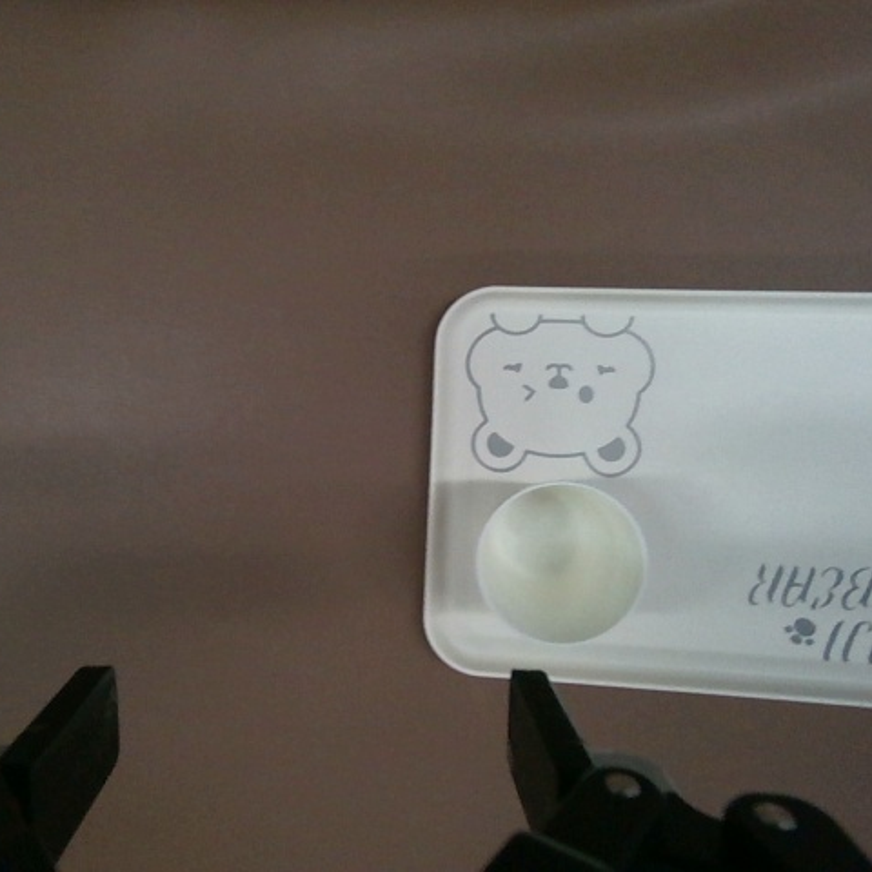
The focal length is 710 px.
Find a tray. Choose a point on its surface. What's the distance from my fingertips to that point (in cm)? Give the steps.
Where the fingertips would meet: pixel (312, 710), depth: about 16.4 cm
Tray: pixel (680, 500), depth: about 39.2 cm
Forward = object depth - fingertip depth = 39.2 - 16.4 = 22.8 cm
Right of the fingertips: about 19.2 cm
Down from the fingertips: about -3.1 cm
Distance = sqrt(forward^2 + right^2 + down^2) = sqrt(22.8^2 + 19.2^2 + (-3.1)^2) = 30.0 cm
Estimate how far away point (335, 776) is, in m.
0.428
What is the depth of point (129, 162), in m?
0.430
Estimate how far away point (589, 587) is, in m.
0.400
